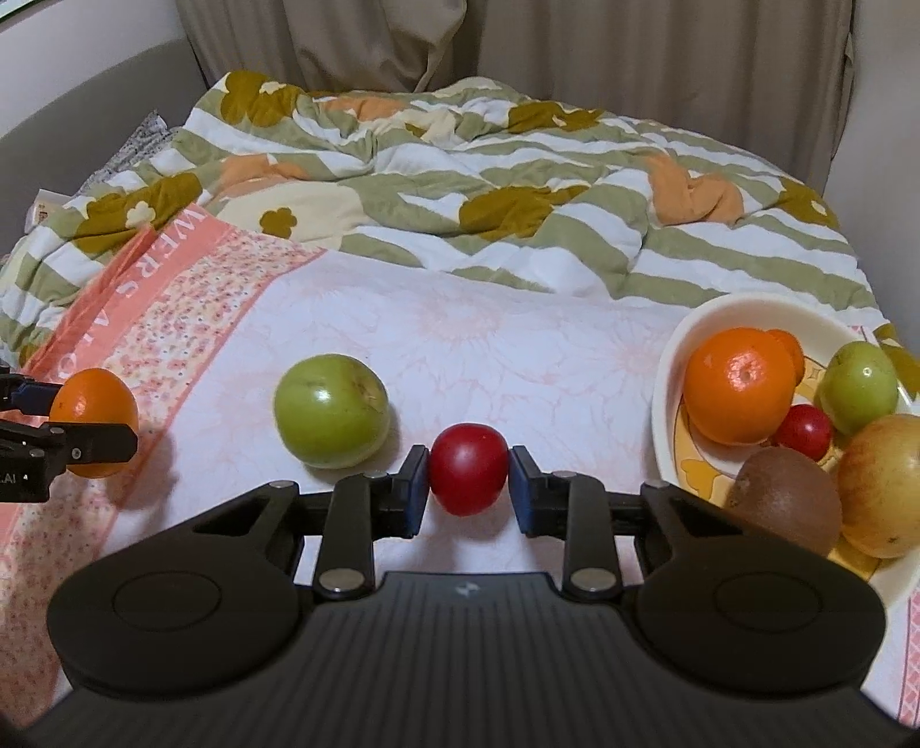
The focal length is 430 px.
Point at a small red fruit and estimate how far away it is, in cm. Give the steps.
Location: (469, 476)
Opposite edges: (469, 423), (469, 515)
Size in pixels = 515 - 423 = 92 px
Physical size ≈ 3.0 cm
Distance = focal length · physical size / size in pixels = 430 · 3.0 / 92 = 14.0 cm
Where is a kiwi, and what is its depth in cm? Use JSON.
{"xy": [791, 498], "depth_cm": 12.5}
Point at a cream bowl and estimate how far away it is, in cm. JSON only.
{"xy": [667, 369], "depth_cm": 18.2}
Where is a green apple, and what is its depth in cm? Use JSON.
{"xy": [332, 419], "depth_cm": 16.7}
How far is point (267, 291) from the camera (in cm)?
28.3
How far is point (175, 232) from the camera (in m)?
0.340
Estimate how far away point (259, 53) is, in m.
1.080
